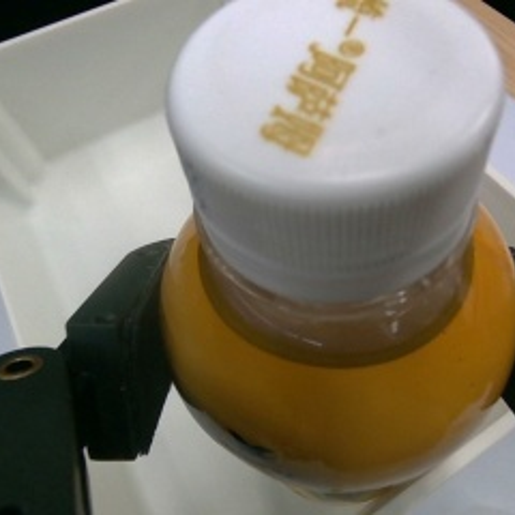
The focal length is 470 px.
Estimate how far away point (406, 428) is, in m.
0.068
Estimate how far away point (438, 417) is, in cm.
6.9
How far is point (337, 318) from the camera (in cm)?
6.2
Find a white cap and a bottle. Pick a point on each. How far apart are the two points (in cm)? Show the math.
White cap: at (335, 93), depth ≈ 4.9 cm
Bottle: at (342, 307), depth ≈ 6.0 cm
Difference in the image plane ≈ 2.4 cm
Depth difference = 6.0 − 4.9 = 1.1 cm
Straight-line distance = √(difference in the image plane² + depth difference²) = √(2.4² + 1.1²) = 2.6 cm
